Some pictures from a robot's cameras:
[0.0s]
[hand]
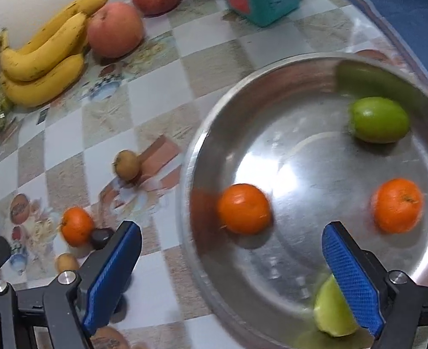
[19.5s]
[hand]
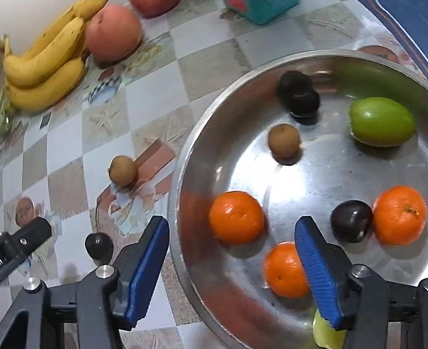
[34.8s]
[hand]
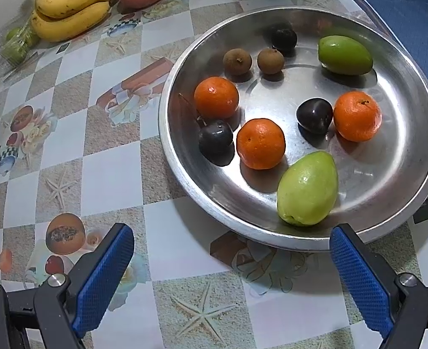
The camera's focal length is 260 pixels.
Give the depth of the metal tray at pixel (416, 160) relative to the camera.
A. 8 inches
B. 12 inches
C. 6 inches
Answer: C. 6 inches
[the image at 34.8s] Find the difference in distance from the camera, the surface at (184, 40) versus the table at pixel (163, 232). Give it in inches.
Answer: 3 inches.
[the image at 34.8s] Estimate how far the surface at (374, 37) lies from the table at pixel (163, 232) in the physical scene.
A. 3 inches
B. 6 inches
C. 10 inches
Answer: C. 10 inches
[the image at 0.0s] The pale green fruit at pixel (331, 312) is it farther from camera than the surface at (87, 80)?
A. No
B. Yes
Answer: A. No
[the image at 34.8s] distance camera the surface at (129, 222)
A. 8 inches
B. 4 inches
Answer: A. 8 inches
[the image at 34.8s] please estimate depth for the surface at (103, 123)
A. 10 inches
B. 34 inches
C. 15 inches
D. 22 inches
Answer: A. 10 inches
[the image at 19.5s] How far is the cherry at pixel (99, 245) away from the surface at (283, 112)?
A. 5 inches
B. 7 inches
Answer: B. 7 inches
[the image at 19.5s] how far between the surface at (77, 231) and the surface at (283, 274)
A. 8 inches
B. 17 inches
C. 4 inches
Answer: A. 8 inches
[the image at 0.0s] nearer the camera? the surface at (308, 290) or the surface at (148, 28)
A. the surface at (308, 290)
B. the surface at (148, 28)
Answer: A. the surface at (308, 290)
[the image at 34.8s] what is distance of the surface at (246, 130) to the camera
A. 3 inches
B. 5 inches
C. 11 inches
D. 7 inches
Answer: D. 7 inches
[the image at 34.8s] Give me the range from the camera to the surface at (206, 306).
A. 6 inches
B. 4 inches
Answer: A. 6 inches
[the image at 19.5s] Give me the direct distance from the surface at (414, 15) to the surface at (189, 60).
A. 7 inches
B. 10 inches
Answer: B. 10 inches
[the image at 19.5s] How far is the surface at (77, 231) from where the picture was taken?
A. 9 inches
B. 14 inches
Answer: A. 9 inches
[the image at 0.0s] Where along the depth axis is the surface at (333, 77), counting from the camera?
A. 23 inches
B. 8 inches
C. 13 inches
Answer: B. 8 inches
